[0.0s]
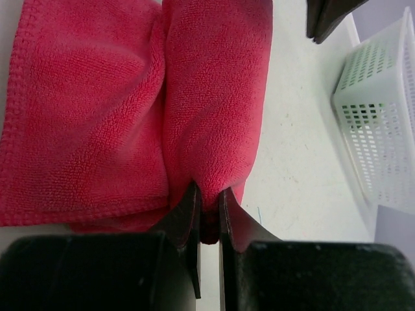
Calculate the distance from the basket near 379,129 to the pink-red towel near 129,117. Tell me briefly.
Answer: Somewhere around 40.5 centimeters.
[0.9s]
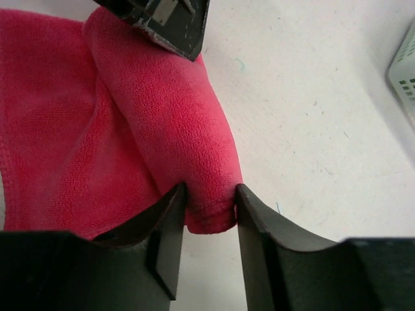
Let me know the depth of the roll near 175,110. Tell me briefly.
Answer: Close to 14.3 centimeters.
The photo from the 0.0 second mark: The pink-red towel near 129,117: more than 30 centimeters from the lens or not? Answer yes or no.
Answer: No.
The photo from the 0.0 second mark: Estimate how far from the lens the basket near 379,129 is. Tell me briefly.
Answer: 40.0 centimeters, roughly.
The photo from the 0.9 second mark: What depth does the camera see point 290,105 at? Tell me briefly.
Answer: About 27.1 centimeters.
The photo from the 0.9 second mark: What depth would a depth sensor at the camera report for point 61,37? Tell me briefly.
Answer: Its depth is about 16.1 centimeters.
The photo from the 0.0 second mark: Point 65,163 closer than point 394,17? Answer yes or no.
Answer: Yes.
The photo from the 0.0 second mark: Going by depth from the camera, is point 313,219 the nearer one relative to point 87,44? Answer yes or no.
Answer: No.
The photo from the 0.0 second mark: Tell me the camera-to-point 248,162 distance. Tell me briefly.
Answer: The camera is 13.9 centimeters from point 248,162.
